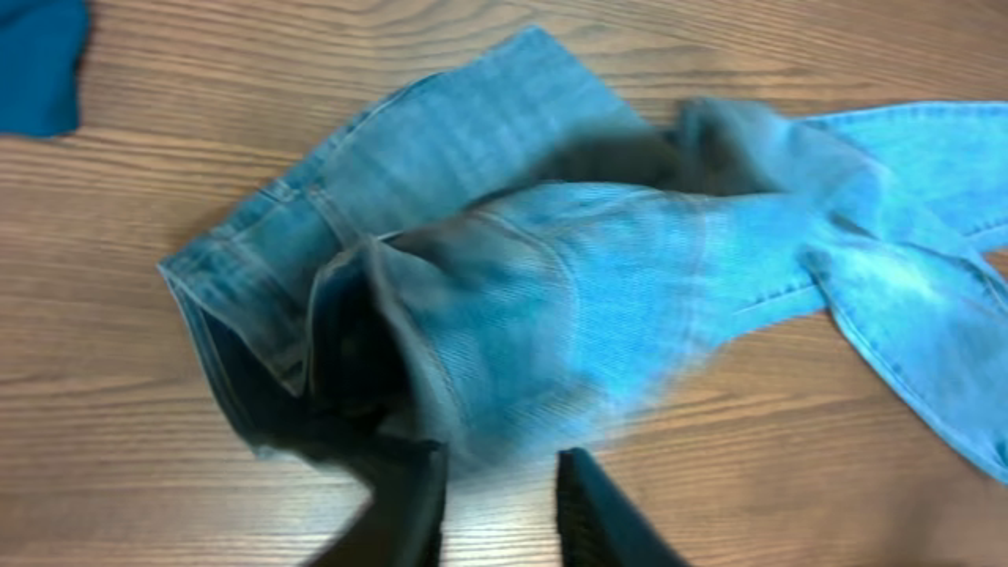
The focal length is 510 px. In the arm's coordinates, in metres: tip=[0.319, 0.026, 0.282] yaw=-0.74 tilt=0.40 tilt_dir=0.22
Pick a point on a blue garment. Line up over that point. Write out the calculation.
Blue garment: pixel (29, 81)
Going straight down, the gripper lands at: (413, 277)
Error right in the picture: about -0.215 m
Error up in the picture: about 0.119 m
Picture right, in the arm's axes = (cos(yaw), sin(yaw)) = (cos(-0.74), sin(-0.74)) = (0.738, -0.674)
Picture up, in the arm's axes = (-sin(yaw), cos(yaw)) = (0.674, 0.738)
Move = error right * picture right + error up * picture up = -0.215 * (0.738, -0.674) + 0.119 * (0.674, 0.738) = (-0.078, 0.233) m
Goal = tip + move = (0.319, 0.026) + (-0.078, 0.233) = (0.241, 0.259) m
Length of the move = sqrt((-0.078)^2 + 0.233^2) = 0.246 m
Lined up before the move (within 0.02 m)? 0.246 >= 0.02, so no
